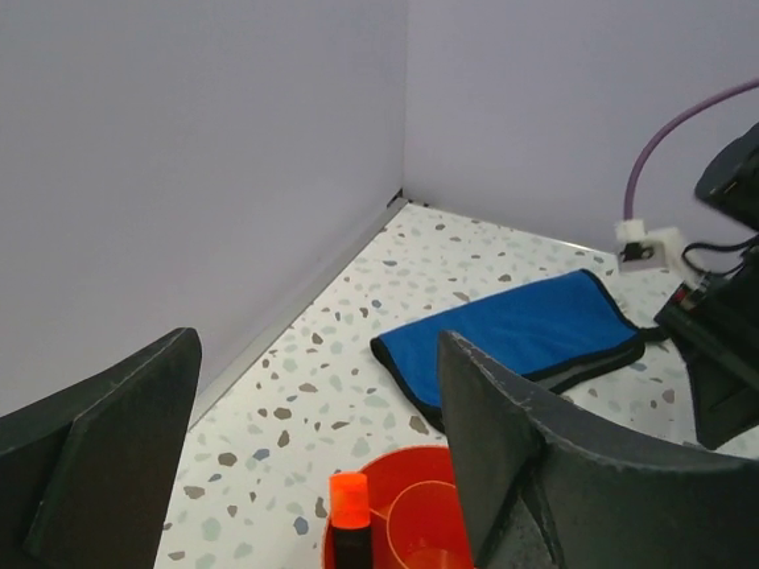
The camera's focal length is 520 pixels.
Q1. depth from camera for the orange highlighter located at column 350, row 486
(A) 7.5 cm
(B) 34.5 cm
(C) 16.1 cm
(D) 74.1 cm
A1. B

Q2. does the gripper need to shift left to line up with the orange highlighter located at column 350, row 486
(A) Yes
(B) No
A2. B

